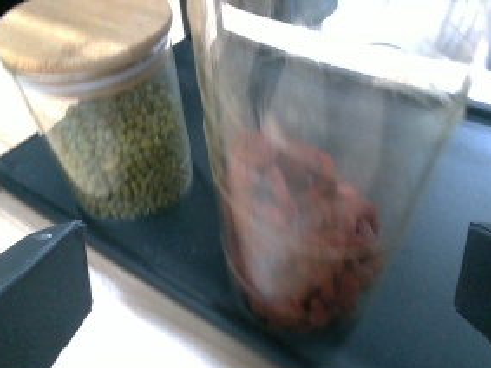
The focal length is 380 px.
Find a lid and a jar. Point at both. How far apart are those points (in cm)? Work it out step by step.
Lid: pixel (63, 40), depth ≈ 13.5 cm
Jar: pixel (84, 49), depth ≈ 13.0 cm
Offset across the image ≈ 1.1 cm
Depth offset = 13.5 - 13.0 = 0.5 cm
Total distance = sqrt(offset across the image^2 + depth offset^2) = sqrt(1.1^2 + 0.5^2) = 1.2 cm
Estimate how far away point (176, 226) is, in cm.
18.6
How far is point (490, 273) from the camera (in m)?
0.08
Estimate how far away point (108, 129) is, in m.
0.15
